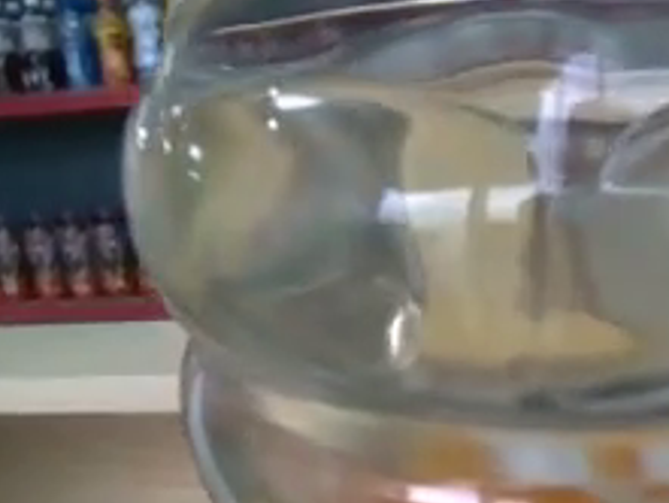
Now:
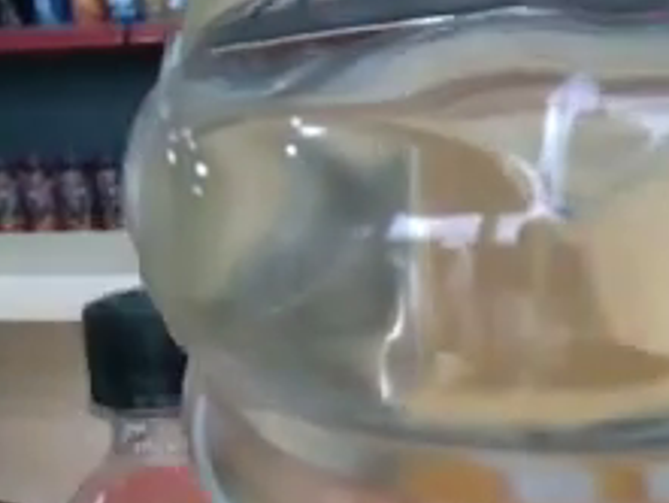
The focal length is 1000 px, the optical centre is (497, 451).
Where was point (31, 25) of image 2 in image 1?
[64, 89]
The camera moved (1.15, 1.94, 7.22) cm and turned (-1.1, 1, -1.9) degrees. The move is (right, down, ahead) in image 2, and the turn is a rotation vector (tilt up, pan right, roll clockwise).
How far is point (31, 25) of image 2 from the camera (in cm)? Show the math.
In image 1: (64, 89)
Lens distortion: small
Without the rotation = (64, 89) rotated by (1.1, -1, 1.9) degrees = (53, 50)
Parallax in y = 50 - 25 = 25 px
Pixels from centre = 50 - 451 = -401 px
Depth = (focal length × move down - pixels from centre × move ahead) / parallax = (1000 × 1.94 - (-401) × 7.22) / 25 = (1940 - (-2895.22)) / 25 = 4835.22 / 25 = 193.4 cm
